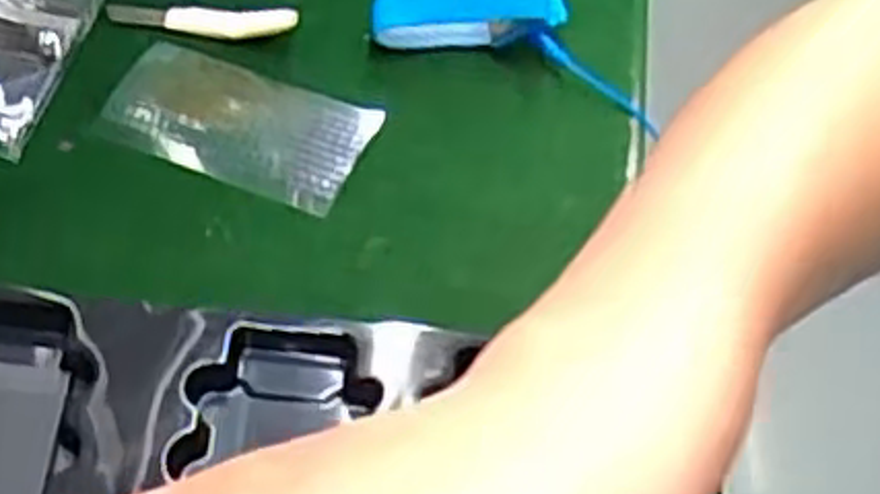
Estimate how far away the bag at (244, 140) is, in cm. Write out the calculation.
Endpoints: (116, 84), (357, 165)
True size ≈ 10.8 cm
Apparent size = √((357 − 116)² + (165 − 84)²) = 254 px
Focal length ≈ 1250 px
Distance from the camera = focal length × true size / apparent size = 1250 × 10.8 / 254 = 53.1 cm
